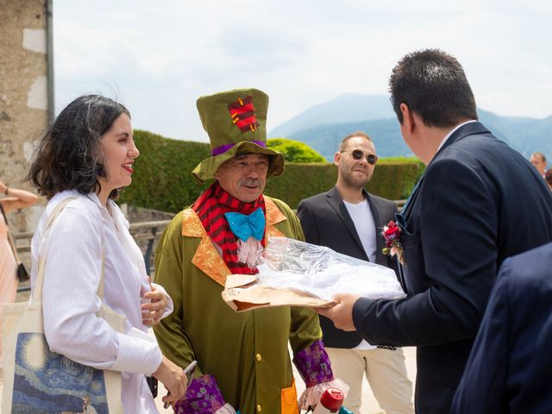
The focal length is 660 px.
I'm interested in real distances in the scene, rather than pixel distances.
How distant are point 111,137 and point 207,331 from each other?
1.09 m

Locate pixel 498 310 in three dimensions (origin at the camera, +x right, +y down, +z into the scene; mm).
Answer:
(404, 188, 1209)

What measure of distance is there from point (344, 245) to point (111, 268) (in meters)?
2.74

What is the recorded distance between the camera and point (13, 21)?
1066 cm

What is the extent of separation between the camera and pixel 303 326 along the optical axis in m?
3.26

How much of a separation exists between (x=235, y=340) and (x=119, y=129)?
44.6 inches

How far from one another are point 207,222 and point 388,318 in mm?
1327

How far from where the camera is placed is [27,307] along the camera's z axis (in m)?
2.02

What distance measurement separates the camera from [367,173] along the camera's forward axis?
5.04 meters

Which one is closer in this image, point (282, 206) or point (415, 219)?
point (415, 219)

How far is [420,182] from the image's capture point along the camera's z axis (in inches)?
85.3

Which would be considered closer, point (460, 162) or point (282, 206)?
point (460, 162)

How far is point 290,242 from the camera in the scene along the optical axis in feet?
8.46

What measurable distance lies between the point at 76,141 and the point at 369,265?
1131 millimetres

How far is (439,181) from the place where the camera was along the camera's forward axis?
77.7 inches

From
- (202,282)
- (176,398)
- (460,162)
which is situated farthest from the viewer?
(202,282)

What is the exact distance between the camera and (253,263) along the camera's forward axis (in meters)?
3.11

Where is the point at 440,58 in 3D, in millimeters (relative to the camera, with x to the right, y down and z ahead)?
(549, -497, 2219)

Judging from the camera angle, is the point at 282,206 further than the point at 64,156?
Yes

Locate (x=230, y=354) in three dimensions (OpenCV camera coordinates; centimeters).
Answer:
(-20, 66, 299)

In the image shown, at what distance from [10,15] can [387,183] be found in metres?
16.3

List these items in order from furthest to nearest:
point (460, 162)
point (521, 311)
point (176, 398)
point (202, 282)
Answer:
point (202, 282)
point (176, 398)
point (460, 162)
point (521, 311)

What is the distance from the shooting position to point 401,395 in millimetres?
4551
